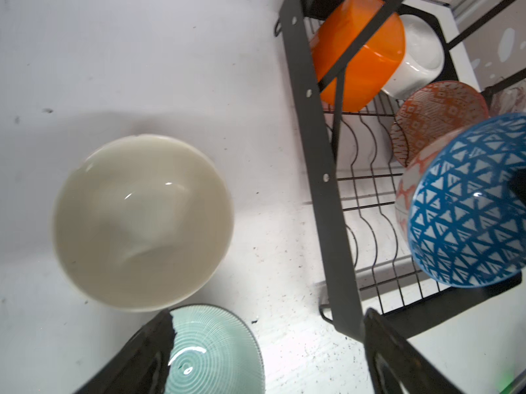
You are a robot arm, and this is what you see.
The blue patterned bowl at (476, 235) is staying where it is; to get the dish rack at (373, 273) there, must it go farther from the camera or closer to it?
Closer
Which sideways move, left or right, gets the gripper away from the blue patterned bowl at (476, 235)?
Left
To bring the dish rack at (373, 273) to the cream bowl at (143, 216), is the motion to the right or to the left in the image?
Left
